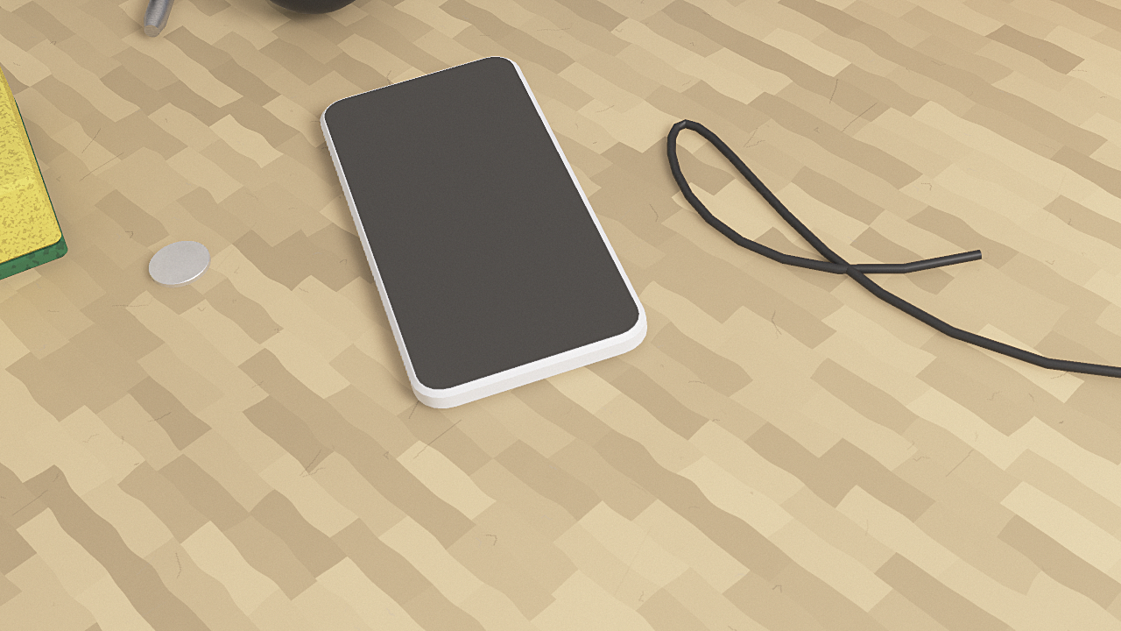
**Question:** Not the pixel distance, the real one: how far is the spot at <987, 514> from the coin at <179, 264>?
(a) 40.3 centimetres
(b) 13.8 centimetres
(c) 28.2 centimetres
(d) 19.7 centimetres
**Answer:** c

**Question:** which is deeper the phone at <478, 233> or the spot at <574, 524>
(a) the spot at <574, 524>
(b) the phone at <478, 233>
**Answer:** b

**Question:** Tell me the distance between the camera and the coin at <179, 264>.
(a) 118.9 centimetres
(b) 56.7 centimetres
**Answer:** b

